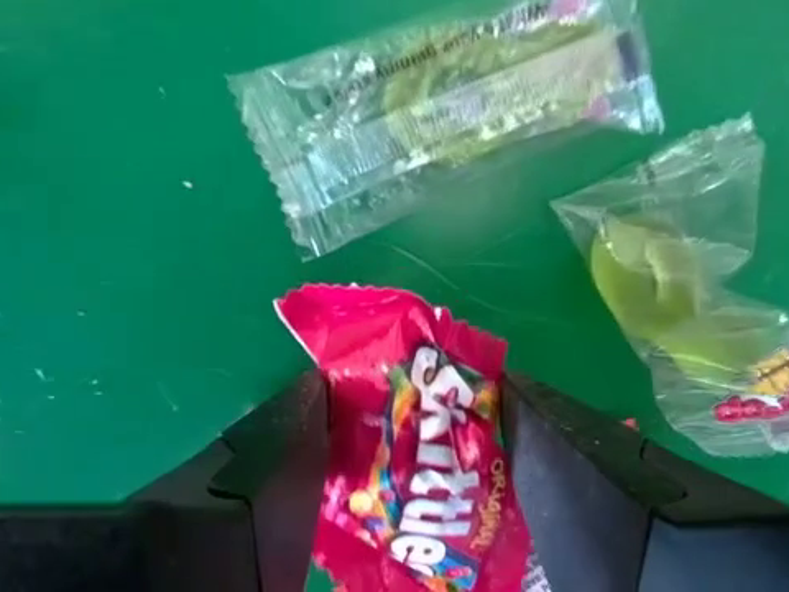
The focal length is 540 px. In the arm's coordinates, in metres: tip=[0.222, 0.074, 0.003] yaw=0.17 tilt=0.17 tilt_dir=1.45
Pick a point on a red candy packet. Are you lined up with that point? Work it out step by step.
Red candy packet: at (403, 453)
Going straight down, the gripper lands at: (417, 394)
Gap right in the image ~ -0.004 m
Gap up in the image ~ -0.007 m
Image right, in the arm's axes = (cos(yaw), sin(yaw)) = (cos(0.17), sin(0.17)) = (0.986, 0.169)
Image up, in the arm's axes = (-sin(yaw), cos(yaw)) = (-0.169, 0.986)
Move = gap right * image right + gap up * image up = -0.004 * (0.986, 0.169) + (-0.007) * (-0.169, 0.986) = (-0.003, -0.008) m
Target = tip + move = (0.222, 0.074) + (-0.003, -0.008) = (0.219, 0.066) m
Distance to move = sqrt((-0.003)**2 + (-0.008)**2) = 0.009 m
Lined up (within 0.02 m)? 0.009 < 0.02, so yes
